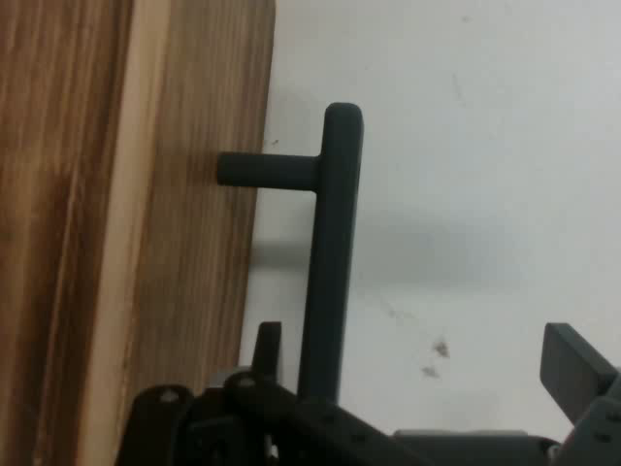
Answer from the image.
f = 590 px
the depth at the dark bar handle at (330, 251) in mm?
231

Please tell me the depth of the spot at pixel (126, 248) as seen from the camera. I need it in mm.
179

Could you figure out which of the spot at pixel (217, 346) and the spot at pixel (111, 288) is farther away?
spot at pixel (217, 346)

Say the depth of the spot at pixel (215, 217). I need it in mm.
249

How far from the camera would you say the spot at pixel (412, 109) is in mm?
293

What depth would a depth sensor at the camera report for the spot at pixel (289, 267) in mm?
299

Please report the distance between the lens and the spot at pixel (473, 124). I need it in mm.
284

